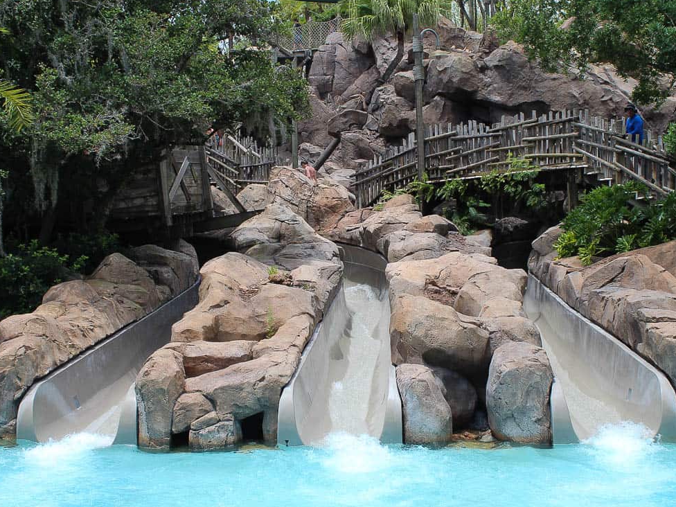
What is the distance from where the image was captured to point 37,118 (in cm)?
969

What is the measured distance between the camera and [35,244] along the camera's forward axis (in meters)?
11.0

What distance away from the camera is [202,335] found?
821 cm

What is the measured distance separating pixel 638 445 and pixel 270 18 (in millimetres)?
8853

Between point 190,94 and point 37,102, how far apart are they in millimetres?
2072

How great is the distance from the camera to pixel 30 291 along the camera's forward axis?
10358mm

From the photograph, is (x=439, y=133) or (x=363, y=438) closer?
(x=363, y=438)

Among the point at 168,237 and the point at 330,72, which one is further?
the point at 330,72

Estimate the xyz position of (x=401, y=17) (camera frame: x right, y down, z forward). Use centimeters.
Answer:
(232, -861, 2674)

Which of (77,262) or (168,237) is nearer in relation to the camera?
(77,262)

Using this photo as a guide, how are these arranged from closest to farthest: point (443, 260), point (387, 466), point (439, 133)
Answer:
1. point (387, 466)
2. point (443, 260)
3. point (439, 133)

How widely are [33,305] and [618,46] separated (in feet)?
31.7

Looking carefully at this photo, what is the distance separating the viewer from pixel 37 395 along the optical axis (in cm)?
739

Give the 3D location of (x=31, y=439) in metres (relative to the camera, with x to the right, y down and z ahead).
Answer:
(-3.04, 1.85, 7.27)

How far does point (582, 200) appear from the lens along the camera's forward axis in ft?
43.0

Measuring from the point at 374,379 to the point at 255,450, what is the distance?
2815 millimetres

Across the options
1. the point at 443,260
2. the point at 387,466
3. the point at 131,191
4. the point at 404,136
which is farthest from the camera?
the point at 404,136

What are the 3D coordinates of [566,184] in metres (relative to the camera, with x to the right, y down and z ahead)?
(5.13, -1.55, 16.42)

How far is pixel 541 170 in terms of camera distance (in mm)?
16006

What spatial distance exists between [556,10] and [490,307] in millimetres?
6732

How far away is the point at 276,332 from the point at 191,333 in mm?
997

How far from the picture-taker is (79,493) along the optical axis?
6024 millimetres

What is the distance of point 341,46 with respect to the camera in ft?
106
